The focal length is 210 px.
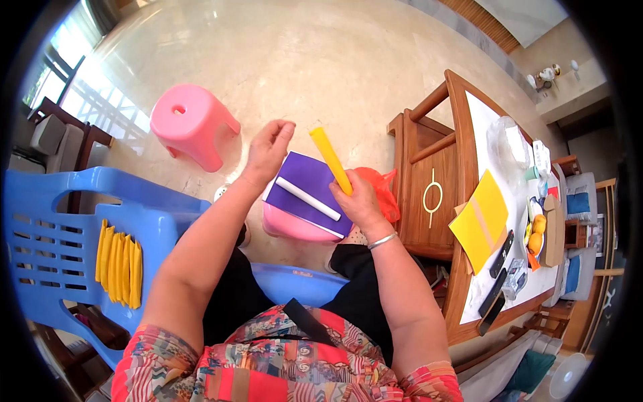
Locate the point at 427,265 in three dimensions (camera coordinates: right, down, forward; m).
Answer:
(0.462, 0.259, 0.770)

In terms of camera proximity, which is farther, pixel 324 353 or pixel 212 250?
pixel 212 250

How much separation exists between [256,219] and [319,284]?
1.507ft

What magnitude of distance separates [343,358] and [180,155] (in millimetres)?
1166

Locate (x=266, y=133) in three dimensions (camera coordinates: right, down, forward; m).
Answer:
(-0.096, -0.132, 0.353)

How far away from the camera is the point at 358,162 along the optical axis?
970 millimetres

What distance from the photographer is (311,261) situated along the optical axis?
87.2 cm

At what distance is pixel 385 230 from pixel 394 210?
38.6cm

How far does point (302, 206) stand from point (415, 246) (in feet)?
1.320

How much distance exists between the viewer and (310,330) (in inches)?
12.00

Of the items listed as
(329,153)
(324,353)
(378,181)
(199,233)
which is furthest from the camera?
(378,181)

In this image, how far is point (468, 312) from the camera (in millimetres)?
401

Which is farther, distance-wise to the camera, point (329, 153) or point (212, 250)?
point (329, 153)

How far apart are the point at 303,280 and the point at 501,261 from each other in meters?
0.599

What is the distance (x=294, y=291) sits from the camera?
1.604ft

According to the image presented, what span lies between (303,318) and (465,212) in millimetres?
427

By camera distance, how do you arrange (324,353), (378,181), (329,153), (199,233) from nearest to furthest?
(324,353) → (199,233) → (329,153) → (378,181)

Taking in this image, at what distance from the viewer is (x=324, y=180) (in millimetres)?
595

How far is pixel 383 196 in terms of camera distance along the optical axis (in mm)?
813

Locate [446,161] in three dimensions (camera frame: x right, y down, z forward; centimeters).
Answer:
(39.9, -13.8, 54.6)

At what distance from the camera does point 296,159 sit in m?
0.610

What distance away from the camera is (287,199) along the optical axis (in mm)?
586

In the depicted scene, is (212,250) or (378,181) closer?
(212,250)
